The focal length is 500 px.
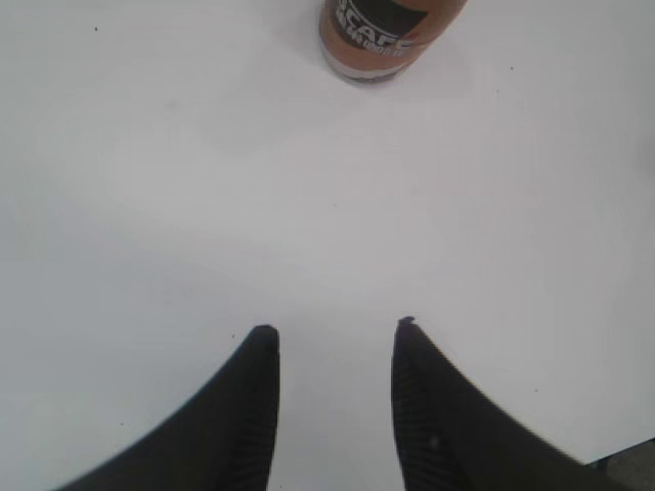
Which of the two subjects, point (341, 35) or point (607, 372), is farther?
point (607, 372)

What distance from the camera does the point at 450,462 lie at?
0.233 ft

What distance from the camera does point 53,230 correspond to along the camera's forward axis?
0.249 metres

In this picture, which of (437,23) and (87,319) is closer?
(437,23)

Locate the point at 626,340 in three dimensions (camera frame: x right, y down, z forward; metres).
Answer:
(0.179, 0.067, 0.304)

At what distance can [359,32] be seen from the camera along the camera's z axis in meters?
0.220

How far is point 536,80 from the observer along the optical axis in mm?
296

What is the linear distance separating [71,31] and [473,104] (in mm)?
215

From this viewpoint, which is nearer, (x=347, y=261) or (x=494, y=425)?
(x=494, y=425)

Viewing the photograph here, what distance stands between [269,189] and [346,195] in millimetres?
42

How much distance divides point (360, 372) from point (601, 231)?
0.166 metres

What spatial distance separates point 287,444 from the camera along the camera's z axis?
0.268 m

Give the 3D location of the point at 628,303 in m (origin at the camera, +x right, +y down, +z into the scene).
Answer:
(0.180, 0.045, 0.304)

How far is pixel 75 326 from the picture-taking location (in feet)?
0.820

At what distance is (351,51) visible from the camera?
0.787ft

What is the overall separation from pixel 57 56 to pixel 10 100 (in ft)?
0.101

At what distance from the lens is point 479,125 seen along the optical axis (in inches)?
11.39

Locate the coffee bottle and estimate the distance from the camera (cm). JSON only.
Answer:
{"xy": [384, 31], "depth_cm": 21.1}
